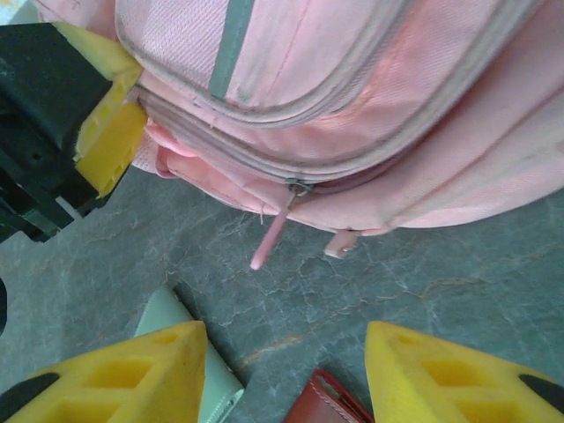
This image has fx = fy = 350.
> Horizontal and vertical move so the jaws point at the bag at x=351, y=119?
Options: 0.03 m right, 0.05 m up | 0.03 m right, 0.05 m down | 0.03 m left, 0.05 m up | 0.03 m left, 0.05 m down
0.03 m right, 0.05 m up
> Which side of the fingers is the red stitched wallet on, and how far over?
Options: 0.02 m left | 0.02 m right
0.02 m right
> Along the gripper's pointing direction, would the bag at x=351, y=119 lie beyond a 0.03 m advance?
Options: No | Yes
Yes
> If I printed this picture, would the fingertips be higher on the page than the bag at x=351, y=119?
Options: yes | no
no
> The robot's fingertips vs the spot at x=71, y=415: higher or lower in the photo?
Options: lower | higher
higher
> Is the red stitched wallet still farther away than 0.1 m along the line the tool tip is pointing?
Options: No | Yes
No
